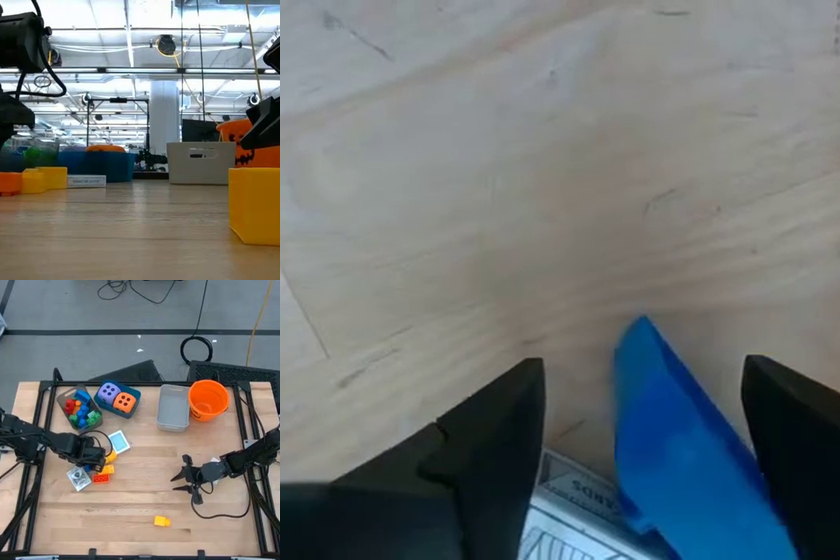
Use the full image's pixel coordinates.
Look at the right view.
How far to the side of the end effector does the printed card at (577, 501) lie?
1.4 cm left to line up with the printed card at (577, 501).

